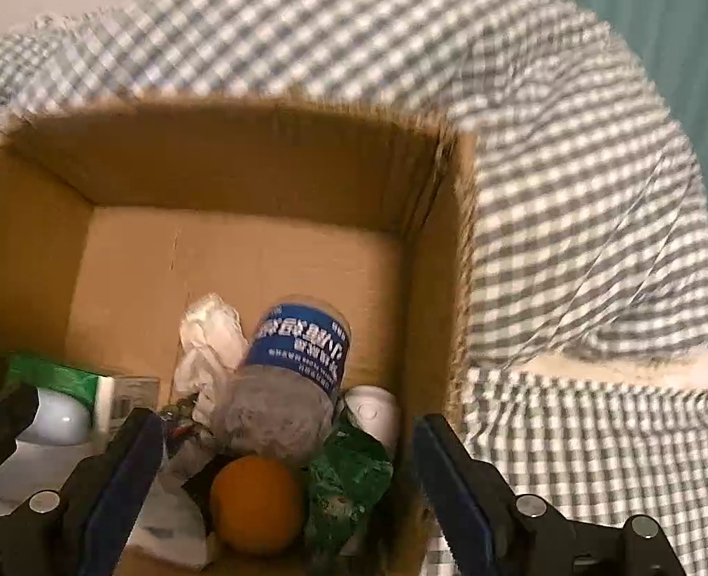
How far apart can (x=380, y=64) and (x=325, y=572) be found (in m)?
0.312

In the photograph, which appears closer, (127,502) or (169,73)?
(127,502)

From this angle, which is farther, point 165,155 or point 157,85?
point 157,85

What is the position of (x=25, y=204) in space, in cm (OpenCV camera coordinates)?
(-21.2, -5.8, 22.0)

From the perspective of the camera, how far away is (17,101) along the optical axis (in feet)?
0.848

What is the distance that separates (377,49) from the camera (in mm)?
274

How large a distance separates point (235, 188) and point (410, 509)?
21.6 cm

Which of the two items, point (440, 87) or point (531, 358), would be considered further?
point (531, 358)

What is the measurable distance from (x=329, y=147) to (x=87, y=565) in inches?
7.79

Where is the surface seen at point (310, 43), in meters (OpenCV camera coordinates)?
(-0.025, -0.171, 0.268)

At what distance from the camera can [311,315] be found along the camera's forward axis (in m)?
0.246

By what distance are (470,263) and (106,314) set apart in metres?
0.275

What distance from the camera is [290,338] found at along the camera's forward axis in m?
0.232

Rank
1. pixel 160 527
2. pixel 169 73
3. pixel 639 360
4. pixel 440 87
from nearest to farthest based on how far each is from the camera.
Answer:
pixel 160 527 → pixel 169 73 → pixel 440 87 → pixel 639 360

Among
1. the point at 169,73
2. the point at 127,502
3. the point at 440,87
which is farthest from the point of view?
the point at 440,87

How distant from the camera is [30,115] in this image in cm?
17.6

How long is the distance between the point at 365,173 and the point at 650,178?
0.289m

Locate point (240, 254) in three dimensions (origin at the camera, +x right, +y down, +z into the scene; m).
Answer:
(-0.083, -0.025, 0.310)

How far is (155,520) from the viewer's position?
0.527 feet

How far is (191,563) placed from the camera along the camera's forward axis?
0.161 metres

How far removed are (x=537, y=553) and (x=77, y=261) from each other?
355 millimetres

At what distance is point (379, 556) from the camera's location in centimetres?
17.8

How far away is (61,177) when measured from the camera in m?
0.254
